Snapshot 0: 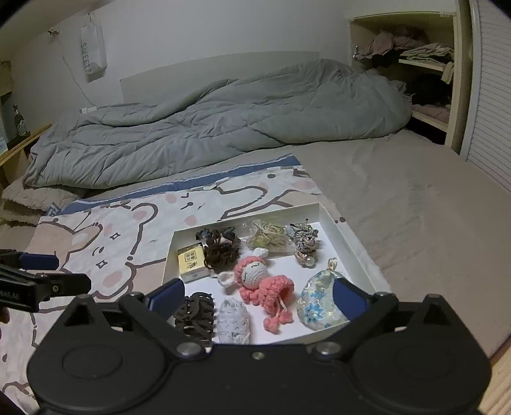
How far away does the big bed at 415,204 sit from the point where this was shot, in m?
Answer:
0.535
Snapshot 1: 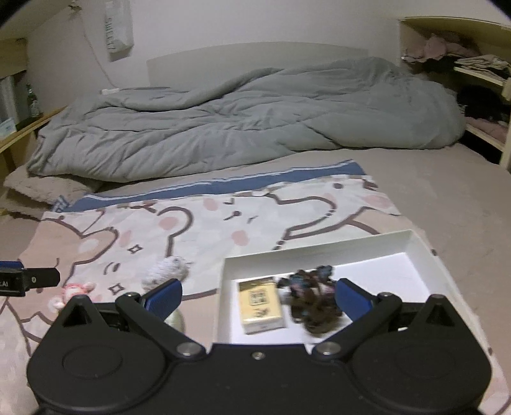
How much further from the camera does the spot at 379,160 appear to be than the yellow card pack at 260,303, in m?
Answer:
0.367
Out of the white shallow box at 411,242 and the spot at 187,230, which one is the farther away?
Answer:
spot at 187,230
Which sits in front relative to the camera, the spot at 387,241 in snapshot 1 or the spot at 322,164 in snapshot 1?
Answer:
spot at 387,241 in snapshot 1
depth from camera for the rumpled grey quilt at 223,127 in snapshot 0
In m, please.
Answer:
0.846
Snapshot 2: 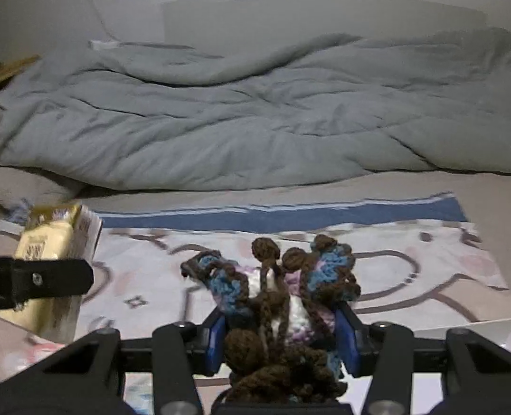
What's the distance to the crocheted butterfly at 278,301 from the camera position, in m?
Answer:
0.125
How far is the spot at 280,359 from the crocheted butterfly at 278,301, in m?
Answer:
0.021
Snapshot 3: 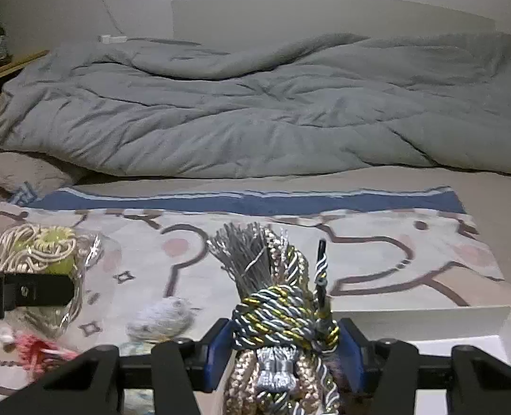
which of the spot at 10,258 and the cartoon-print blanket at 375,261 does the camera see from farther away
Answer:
cartoon-print blanket at 375,261
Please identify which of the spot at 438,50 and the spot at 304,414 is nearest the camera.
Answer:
spot at 304,414
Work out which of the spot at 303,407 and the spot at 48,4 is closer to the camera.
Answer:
spot at 303,407
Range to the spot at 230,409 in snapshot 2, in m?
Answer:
0.056
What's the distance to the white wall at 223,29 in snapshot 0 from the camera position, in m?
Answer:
0.964
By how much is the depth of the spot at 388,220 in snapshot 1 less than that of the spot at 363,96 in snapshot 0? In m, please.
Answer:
0.484
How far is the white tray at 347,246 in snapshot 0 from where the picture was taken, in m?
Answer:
0.383
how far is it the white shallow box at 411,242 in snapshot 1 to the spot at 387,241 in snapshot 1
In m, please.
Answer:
0.048
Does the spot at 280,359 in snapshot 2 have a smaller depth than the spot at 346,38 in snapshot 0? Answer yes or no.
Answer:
yes
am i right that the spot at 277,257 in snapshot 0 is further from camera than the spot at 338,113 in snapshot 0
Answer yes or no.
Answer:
no
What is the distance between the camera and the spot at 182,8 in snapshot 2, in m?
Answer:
1.065
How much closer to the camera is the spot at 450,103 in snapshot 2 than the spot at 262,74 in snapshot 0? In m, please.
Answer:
0.244
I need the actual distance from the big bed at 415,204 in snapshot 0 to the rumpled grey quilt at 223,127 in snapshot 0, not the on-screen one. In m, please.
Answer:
0.705
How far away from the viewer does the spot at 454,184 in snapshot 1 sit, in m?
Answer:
0.533
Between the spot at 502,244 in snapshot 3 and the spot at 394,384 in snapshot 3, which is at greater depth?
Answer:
spot at 502,244 in snapshot 3
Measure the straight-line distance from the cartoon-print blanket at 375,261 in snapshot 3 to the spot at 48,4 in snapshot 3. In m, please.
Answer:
1.497
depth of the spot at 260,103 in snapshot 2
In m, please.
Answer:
0.897
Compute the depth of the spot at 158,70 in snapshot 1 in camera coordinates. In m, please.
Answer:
0.934
